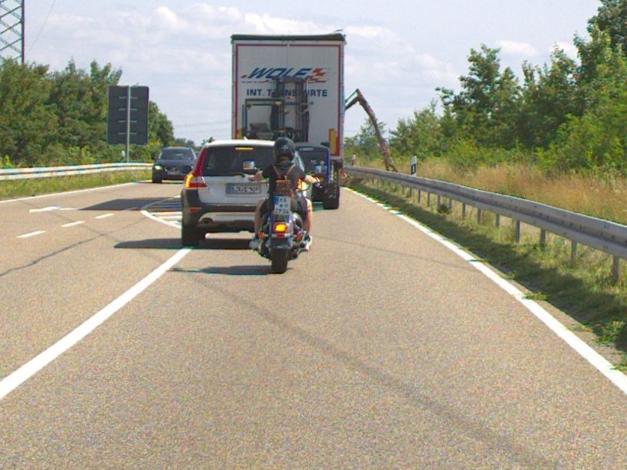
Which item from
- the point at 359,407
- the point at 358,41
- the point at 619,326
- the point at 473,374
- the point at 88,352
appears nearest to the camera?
the point at 359,407

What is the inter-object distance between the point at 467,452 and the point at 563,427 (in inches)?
50.1

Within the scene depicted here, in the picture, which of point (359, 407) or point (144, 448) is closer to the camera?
point (144, 448)

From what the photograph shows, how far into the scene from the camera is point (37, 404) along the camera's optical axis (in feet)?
48.7

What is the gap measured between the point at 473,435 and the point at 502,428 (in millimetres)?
376

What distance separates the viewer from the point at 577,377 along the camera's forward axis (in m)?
16.9

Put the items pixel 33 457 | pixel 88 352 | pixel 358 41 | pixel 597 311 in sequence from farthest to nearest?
pixel 358 41, pixel 597 311, pixel 88 352, pixel 33 457

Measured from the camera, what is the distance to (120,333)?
2005 cm

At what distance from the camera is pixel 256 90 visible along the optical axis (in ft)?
194

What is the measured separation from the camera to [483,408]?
14.9m

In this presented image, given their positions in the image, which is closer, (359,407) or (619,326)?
(359,407)

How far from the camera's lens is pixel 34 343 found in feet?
62.7

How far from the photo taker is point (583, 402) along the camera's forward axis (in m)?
15.3

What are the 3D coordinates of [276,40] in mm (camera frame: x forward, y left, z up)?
(59668, 854, 4406)

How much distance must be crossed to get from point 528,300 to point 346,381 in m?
8.47

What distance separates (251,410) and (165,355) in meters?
3.98

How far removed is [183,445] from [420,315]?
9.94 meters

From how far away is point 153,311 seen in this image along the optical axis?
75.0 feet

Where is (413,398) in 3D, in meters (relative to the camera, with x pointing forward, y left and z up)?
(15.42, -0.59, -0.96)

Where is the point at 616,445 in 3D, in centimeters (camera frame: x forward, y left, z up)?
(1311, -152, -105)

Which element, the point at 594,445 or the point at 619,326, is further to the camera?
the point at 619,326

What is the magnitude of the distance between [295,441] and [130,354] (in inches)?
209

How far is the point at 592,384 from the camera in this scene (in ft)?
53.9
